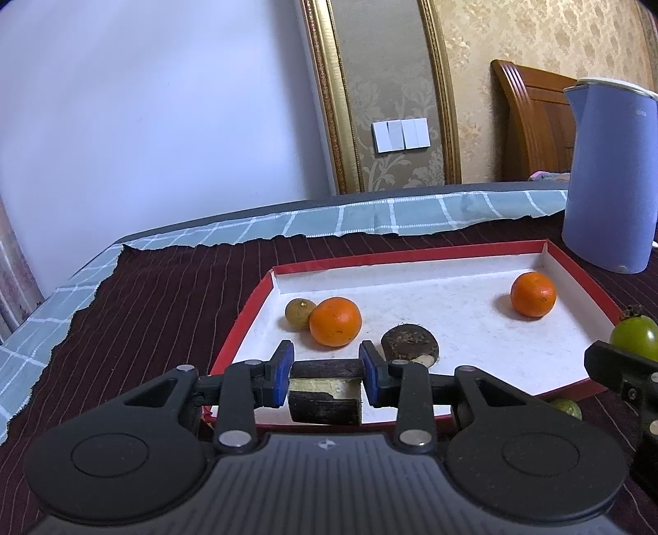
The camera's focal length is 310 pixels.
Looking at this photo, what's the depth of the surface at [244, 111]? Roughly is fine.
31 inches.
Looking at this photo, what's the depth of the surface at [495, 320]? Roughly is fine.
9 inches.
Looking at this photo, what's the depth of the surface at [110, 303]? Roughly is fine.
16 inches.
